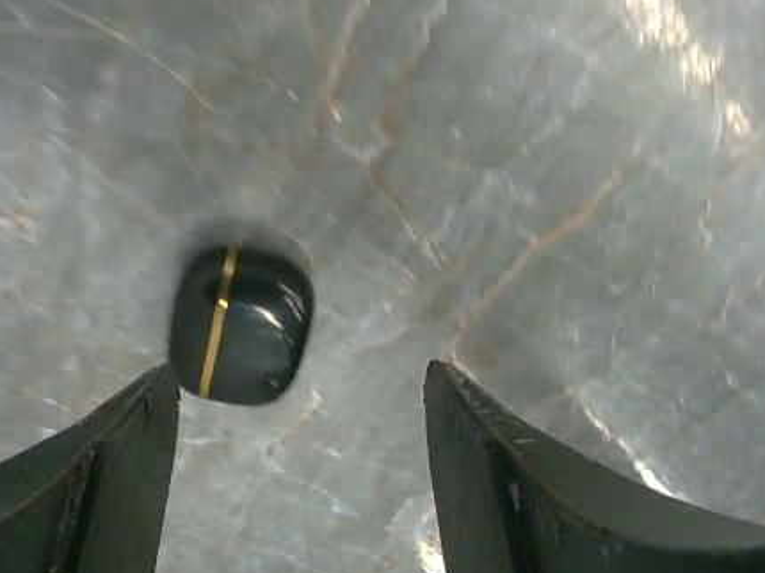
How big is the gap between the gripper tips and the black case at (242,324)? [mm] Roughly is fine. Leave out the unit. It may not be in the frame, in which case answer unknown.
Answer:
68
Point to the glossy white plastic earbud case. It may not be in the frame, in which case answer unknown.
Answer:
unknown
